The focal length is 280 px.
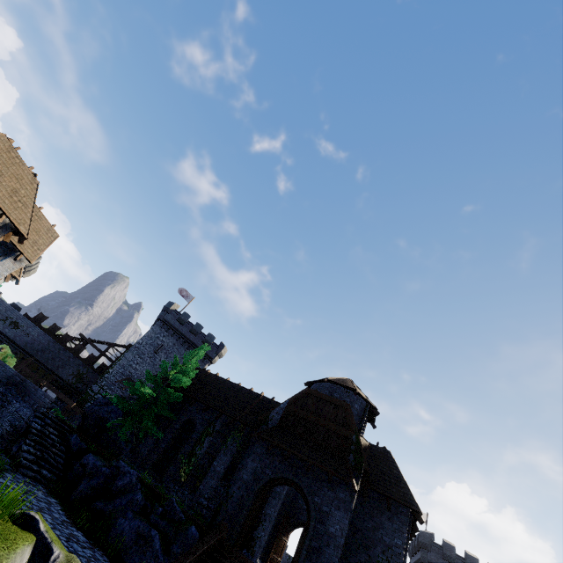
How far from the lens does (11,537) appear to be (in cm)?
555

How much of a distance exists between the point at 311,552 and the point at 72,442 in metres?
13.6

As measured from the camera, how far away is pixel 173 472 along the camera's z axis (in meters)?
19.3

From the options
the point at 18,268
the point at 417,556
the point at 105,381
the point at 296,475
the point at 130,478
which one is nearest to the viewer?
the point at 130,478

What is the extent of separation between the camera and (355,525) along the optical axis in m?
15.9

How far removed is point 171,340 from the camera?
1634 inches

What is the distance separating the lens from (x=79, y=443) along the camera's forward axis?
1576cm

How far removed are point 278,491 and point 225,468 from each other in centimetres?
606

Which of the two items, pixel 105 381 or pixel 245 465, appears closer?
pixel 245 465

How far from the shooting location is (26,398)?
48.7 ft

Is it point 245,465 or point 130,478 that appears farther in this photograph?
point 245,465

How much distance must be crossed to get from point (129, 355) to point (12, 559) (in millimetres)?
36375

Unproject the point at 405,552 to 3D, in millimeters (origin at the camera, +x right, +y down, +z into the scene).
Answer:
(6665, 14634, 15180)

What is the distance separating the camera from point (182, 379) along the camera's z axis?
830 inches

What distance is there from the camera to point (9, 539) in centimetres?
546

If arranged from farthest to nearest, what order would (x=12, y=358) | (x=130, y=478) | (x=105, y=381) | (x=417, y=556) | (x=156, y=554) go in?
(x=417, y=556) → (x=105, y=381) → (x=12, y=358) → (x=130, y=478) → (x=156, y=554)

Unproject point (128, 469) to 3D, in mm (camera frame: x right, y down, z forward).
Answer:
(-7154, 8804, 13195)

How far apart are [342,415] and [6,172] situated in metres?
24.9

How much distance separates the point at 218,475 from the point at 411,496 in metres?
11.9

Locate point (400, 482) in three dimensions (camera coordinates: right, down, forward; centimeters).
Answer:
(731, 1233, 1727)

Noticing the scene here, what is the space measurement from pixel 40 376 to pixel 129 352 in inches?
383

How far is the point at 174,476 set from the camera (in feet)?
62.1

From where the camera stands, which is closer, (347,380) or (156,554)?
(156,554)
